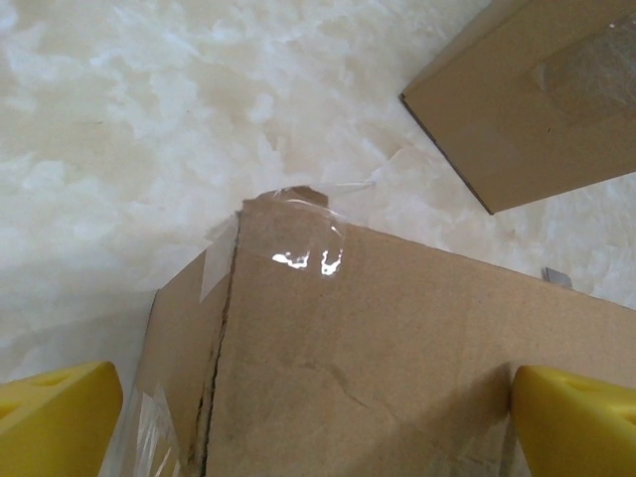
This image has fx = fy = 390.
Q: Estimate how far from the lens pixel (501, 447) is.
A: roughly 3.7 inches
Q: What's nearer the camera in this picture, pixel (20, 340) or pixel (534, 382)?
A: pixel (534, 382)
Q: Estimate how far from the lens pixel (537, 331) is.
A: roughly 4.0 inches
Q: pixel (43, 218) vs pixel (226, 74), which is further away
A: pixel (226, 74)
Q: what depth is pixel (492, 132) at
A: roughly 11.4 inches
